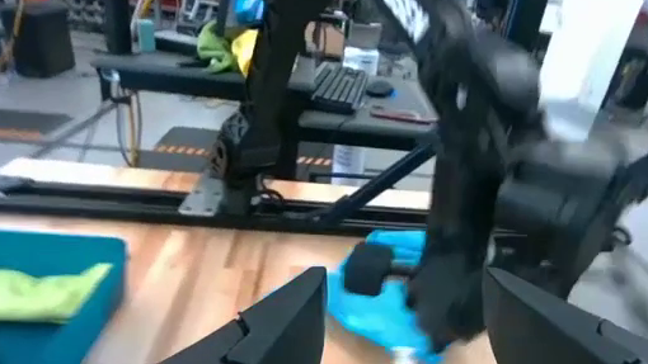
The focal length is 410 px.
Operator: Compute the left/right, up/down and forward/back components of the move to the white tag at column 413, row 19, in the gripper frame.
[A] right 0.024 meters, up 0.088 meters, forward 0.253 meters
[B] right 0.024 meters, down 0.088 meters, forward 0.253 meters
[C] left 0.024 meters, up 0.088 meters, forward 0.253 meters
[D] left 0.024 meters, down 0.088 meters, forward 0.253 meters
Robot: A
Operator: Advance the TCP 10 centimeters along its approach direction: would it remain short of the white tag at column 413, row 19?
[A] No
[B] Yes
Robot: B
